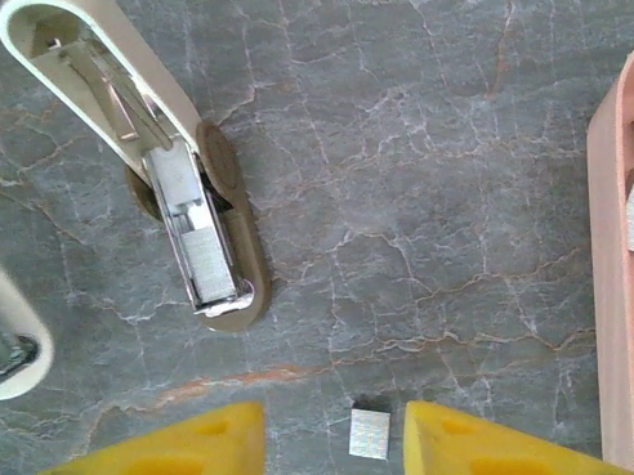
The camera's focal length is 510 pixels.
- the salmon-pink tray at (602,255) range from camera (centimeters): 13.0
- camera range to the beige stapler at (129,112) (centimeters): 14.3
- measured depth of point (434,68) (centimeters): 15.9
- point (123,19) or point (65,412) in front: point (123,19)
